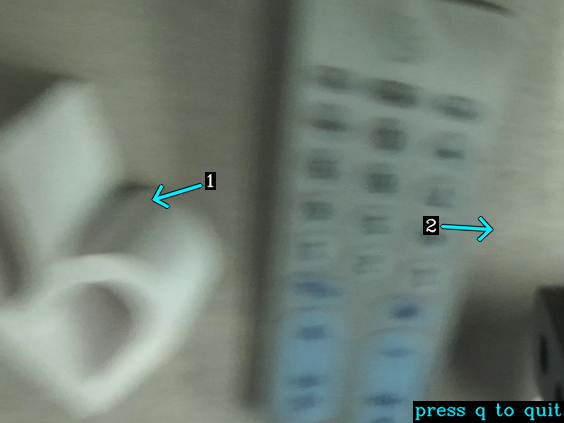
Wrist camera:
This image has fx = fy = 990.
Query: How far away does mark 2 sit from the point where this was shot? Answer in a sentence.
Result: It's 27 centimeters away.
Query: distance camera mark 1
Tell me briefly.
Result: Roughly 29 centimeters from the viewpoint.
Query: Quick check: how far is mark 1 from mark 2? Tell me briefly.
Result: Straight line: 9 centimeters.
